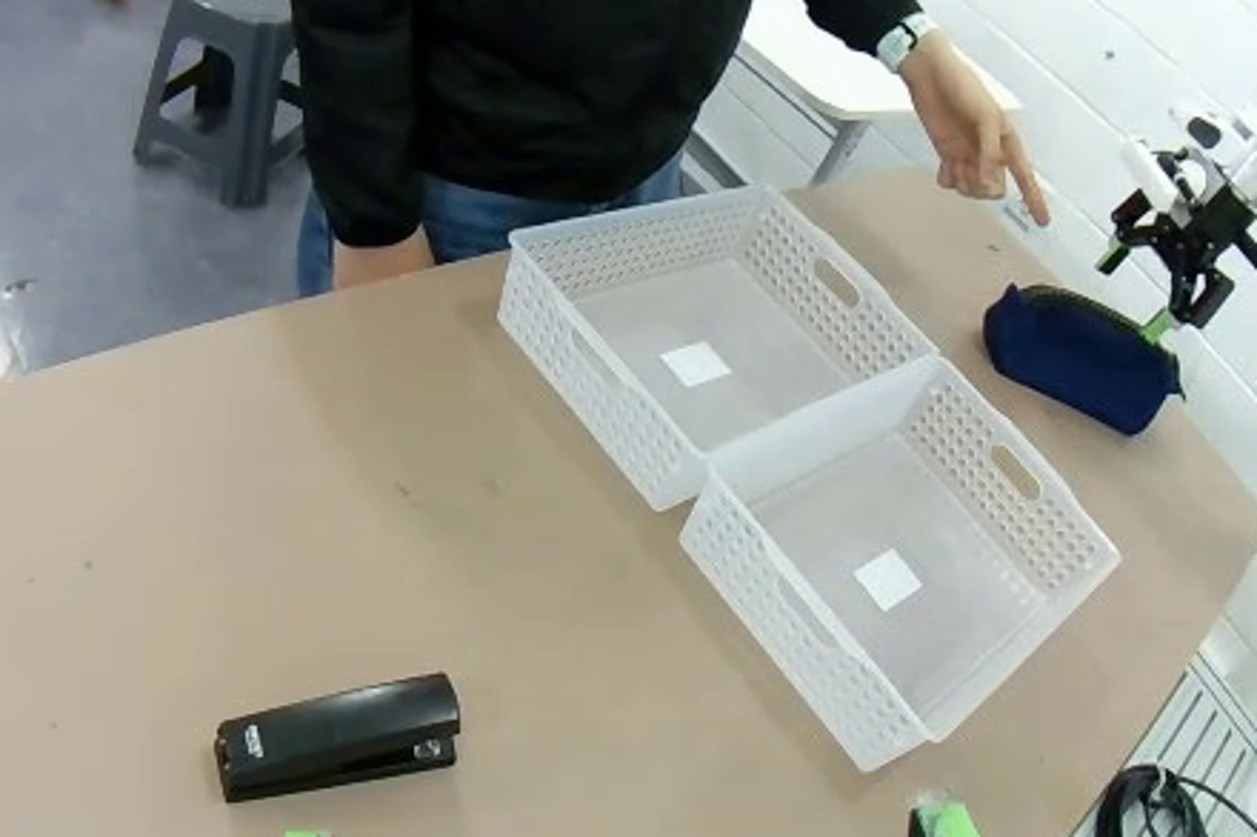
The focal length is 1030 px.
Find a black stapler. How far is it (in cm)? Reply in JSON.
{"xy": [338, 738], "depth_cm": 46.4}
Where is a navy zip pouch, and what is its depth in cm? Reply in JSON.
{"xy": [1081, 358], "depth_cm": 88.8}
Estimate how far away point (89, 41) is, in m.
2.185
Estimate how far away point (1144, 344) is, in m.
0.865
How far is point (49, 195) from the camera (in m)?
1.850
